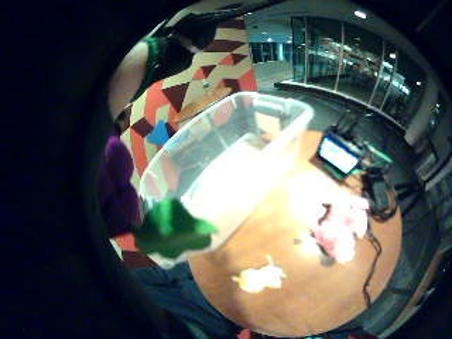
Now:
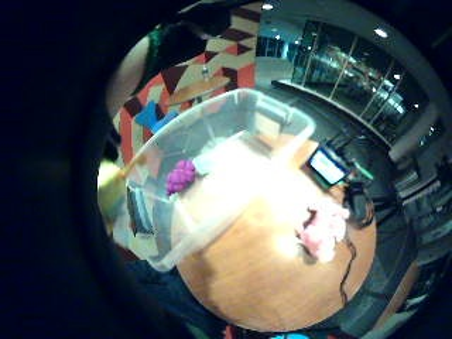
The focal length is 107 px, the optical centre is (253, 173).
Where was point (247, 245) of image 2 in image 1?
[259, 246]
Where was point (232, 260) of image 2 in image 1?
[242, 263]
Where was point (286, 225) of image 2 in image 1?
[298, 223]
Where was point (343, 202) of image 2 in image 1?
[362, 192]
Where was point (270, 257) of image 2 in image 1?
[283, 259]
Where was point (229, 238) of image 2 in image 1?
[239, 239]
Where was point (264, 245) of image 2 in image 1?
[277, 246]
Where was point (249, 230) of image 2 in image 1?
[260, 231]
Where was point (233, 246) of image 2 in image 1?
[244, 248]
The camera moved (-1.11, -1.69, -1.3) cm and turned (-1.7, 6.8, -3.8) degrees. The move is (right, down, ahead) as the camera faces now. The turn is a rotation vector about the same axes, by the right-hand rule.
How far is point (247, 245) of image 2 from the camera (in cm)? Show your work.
In image 1: (259, 246)
Lens distortion: too large to triangulate
Depth by eye ≈ 25.5 cm
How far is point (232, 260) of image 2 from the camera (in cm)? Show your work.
In image 1: (242, 263)
Lens distortion: too large to triangulate
Depth by eye ≈ 23.5 cm
